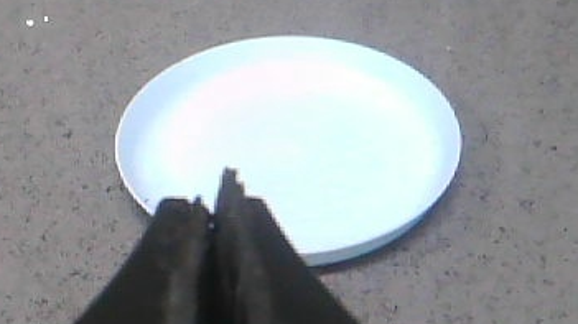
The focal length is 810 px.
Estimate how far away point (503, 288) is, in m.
0.36
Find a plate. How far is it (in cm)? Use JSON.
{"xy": [336, 132], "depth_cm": 46.3}
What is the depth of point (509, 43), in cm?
52.4
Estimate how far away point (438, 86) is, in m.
0.49
